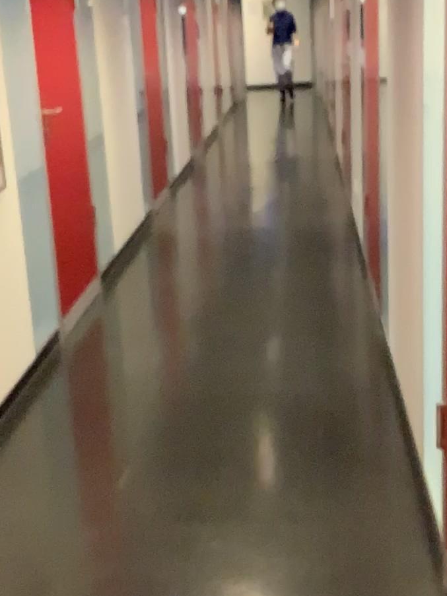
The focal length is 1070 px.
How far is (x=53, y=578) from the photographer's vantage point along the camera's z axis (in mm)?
2848

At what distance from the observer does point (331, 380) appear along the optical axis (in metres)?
4.28

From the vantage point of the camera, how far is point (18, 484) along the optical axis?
3446 millimetres

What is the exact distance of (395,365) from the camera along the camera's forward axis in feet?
13.7

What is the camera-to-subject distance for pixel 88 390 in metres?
4.32

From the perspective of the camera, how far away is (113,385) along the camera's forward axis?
14.3 ft

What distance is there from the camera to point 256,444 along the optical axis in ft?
12.1

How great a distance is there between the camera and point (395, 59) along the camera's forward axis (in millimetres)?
3698

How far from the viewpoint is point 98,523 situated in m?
3.16
